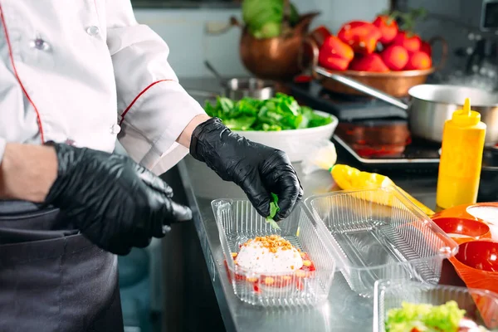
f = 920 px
**Question:** Measure the yellow squeeze bottle for me, longest side.
**Answer:** Measured end to end, the yellow squeeze bottle is approximately 0.5 feet.

**Question:** How much jaw opening does the yellow squeeze bottle require?
**Answer:** The physical width of the yellow squeeze bottle comes out to 0.2 feet.

**Question:** I'd like the distance from the camera to the white bowl of greens at <276, 123>.
**Answer:** The depth of the white bowl of greens at <276, 123> is 5.2 feet.

**Question:** The black latex glove at <112, 198>: how wide?
**Answer:** The real width of the black latex glove at <112, 198> is roughly 0.4 feet.

**Question:** How far does the copper bowl at <379, 78> lie from the point of view of this shot?
**Answer:** Seen from the camera, the copper bowl at <379, 78> lies at a depth of 6.1 feet.

